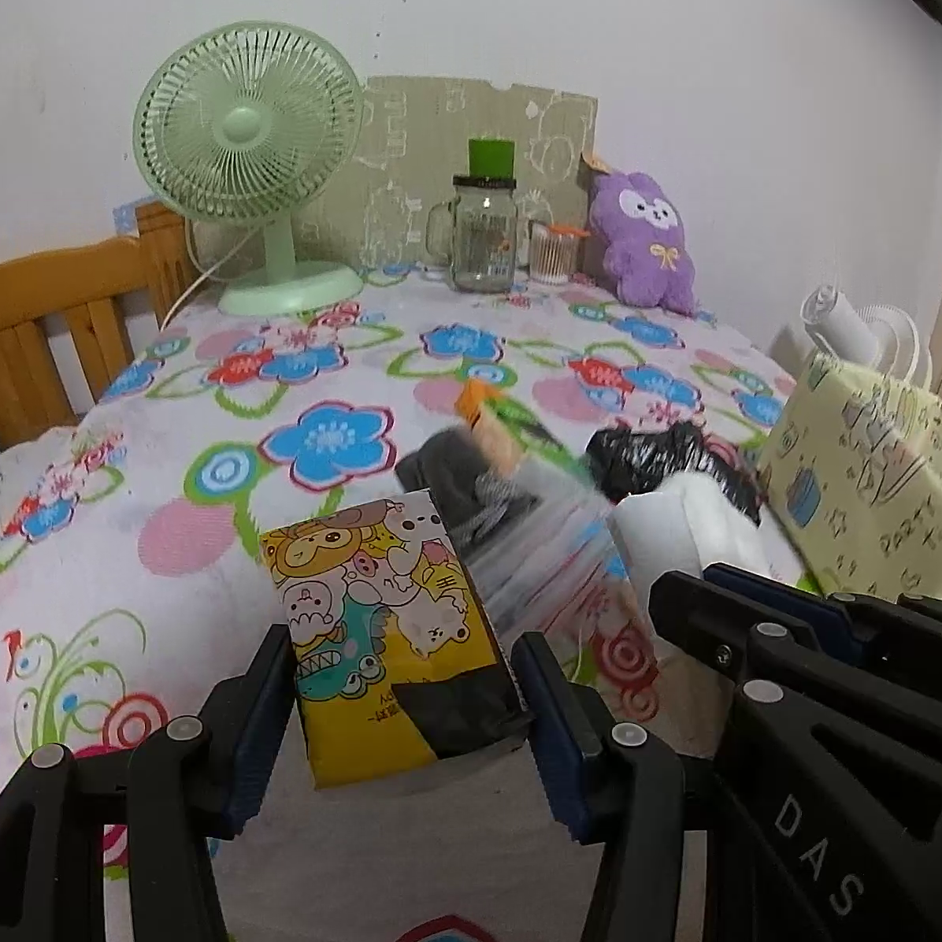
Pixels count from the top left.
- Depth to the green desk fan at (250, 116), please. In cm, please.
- 29.6 centimeters
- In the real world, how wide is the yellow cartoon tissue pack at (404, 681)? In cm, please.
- 4.4 centimeters
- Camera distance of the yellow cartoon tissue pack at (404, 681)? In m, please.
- 0.096 meters
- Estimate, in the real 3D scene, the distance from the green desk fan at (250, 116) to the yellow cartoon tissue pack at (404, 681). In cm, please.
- 44.3 centimeters
